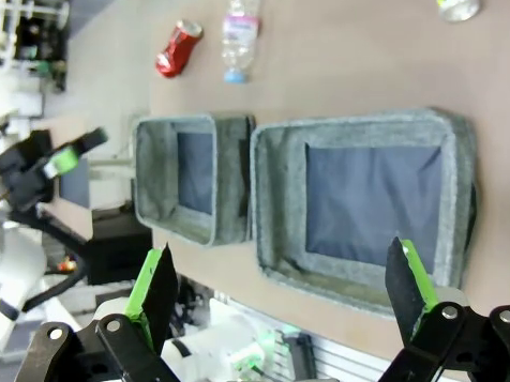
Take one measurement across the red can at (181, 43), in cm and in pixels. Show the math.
Physical span ≈ 12.9 cm
Edges: (162, 75), (194, 22)
Span in the image = √((194 - 162)² + (75 - 22)²) = 62 px
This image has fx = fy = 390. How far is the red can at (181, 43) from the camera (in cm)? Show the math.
Distance from the camera = focal length · physical span / span in the image = 390 · 12.9 / 62 = 81.1 cm
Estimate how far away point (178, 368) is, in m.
0.740
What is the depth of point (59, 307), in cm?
208.8
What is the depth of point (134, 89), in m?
3.121
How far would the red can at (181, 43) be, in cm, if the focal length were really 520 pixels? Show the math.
Distance from the camera = focal length · physical span / span in the image = 520 · 12.9 / 62 = 108.2 cm
